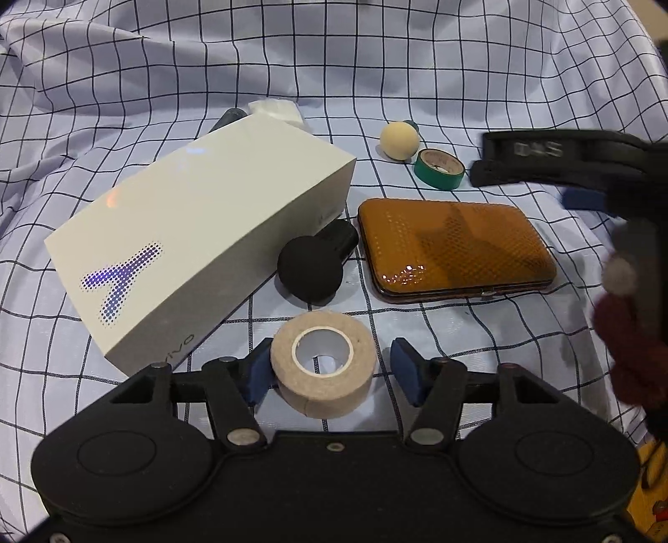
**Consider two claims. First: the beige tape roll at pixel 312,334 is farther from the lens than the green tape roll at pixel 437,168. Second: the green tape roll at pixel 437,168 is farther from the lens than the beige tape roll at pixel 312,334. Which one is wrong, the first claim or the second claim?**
The first claim.

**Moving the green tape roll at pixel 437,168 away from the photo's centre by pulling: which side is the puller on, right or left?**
Right.

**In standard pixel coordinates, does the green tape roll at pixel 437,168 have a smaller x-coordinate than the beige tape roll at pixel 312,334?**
No.

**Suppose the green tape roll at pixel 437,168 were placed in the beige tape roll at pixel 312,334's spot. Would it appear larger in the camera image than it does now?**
Yes.

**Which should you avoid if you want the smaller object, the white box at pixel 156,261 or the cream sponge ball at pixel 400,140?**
The white box.

